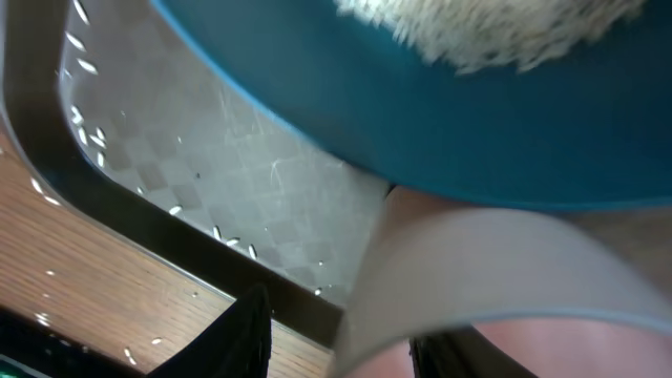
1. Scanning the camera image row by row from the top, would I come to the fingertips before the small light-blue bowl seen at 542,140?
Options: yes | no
no
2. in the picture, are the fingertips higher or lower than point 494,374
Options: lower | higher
higher
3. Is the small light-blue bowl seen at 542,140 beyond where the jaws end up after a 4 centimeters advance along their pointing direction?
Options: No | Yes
No
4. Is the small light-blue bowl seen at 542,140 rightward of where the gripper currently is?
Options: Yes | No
Yes
